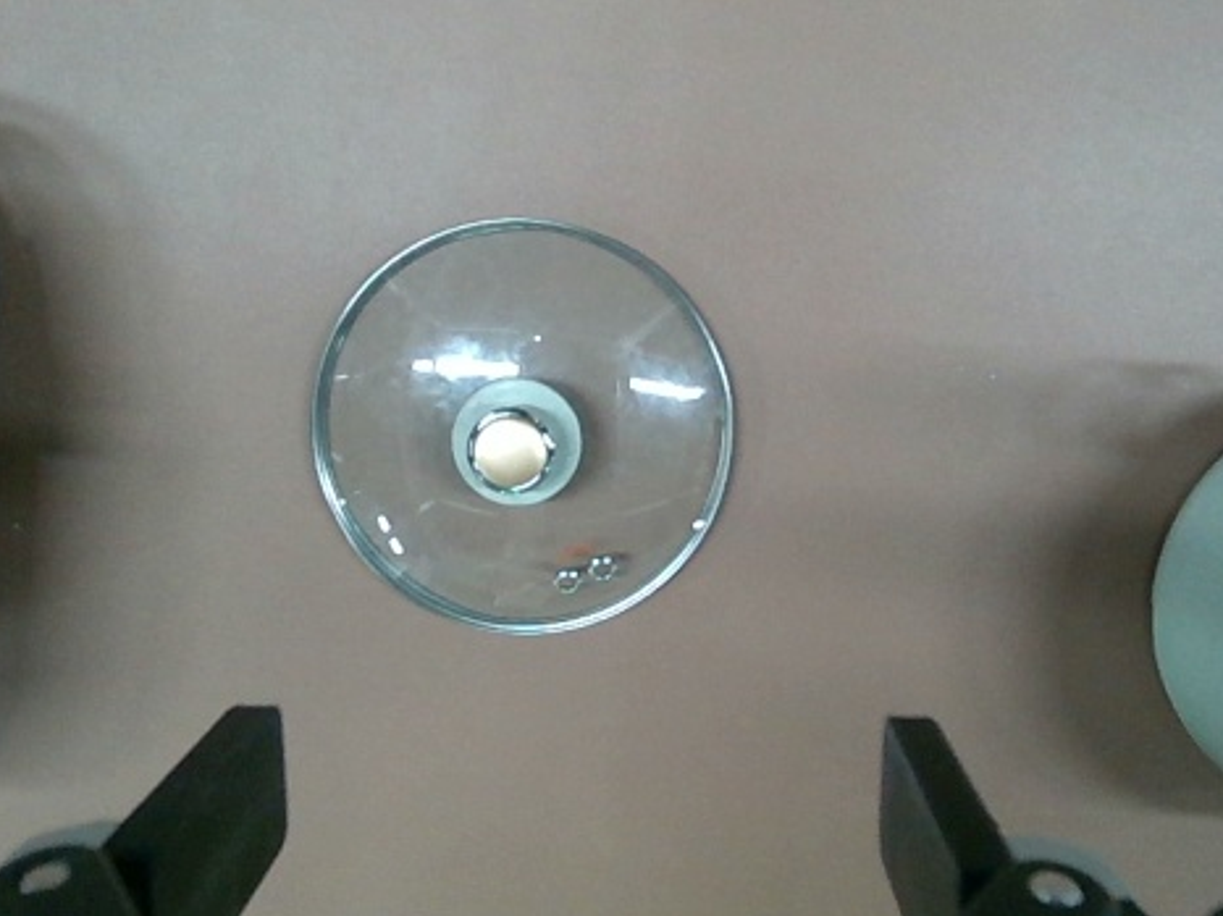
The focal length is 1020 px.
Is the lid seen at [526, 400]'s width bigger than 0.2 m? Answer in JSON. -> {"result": true}
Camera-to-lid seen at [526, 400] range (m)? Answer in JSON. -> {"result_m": 0.548}
